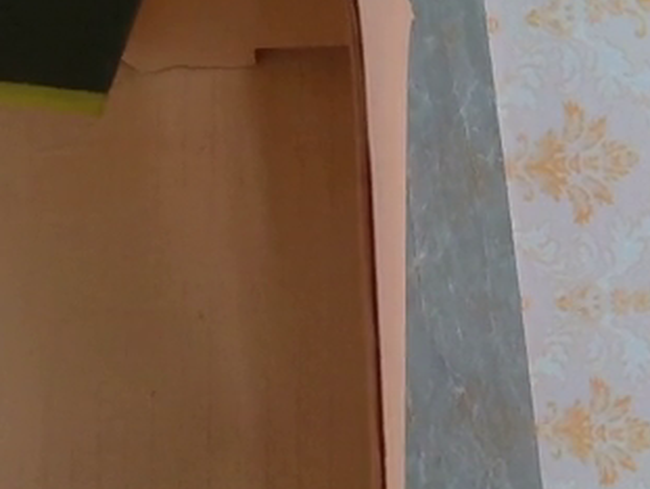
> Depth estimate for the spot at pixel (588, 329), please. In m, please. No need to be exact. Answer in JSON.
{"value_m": 0.41}
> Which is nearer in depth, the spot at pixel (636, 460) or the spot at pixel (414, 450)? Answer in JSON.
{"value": "spot at pixel (414, 450)"}
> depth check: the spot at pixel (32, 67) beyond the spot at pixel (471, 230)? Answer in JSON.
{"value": false}
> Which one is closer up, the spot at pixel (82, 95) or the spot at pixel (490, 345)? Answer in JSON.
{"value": "spot at pixel (82, 95)"}
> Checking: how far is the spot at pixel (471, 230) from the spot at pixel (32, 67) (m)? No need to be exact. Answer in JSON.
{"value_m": 0.32}
